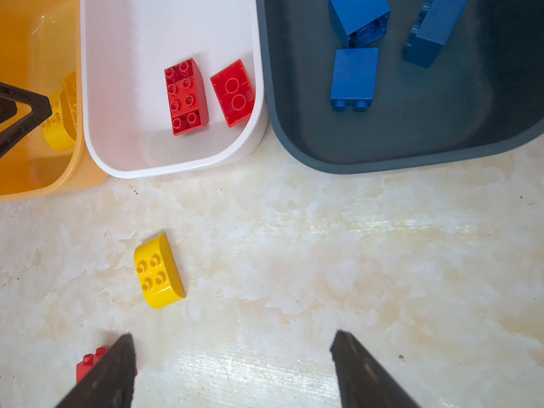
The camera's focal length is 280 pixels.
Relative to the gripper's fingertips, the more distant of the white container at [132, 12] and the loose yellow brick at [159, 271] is the white container.
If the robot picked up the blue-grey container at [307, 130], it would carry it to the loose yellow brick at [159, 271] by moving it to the left in the frame.
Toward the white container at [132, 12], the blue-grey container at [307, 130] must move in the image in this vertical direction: up.
